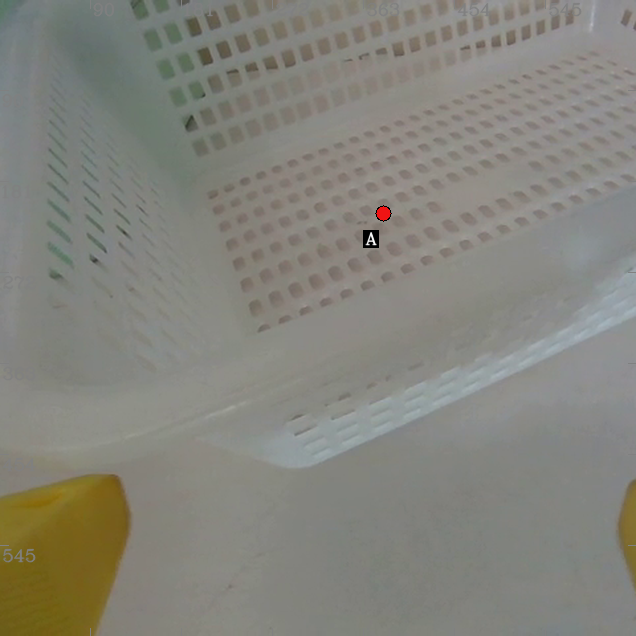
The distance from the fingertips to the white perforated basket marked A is 0.177 m.
